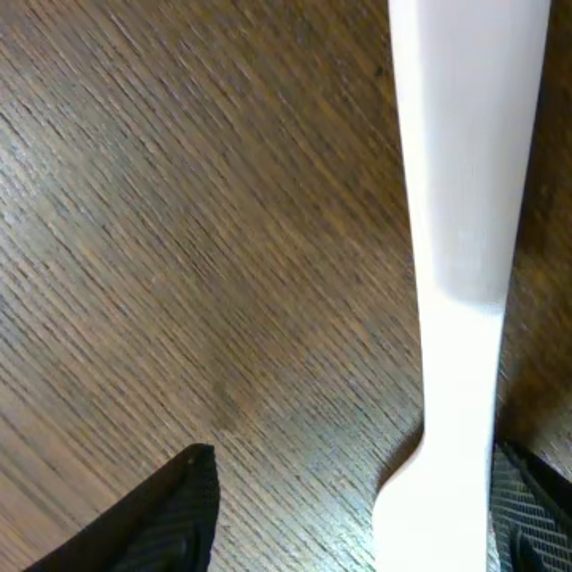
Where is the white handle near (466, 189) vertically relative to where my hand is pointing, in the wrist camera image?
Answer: Up by 5.1 cm
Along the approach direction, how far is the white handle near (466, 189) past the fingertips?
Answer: 0.5 cm
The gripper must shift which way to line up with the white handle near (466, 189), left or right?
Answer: Right
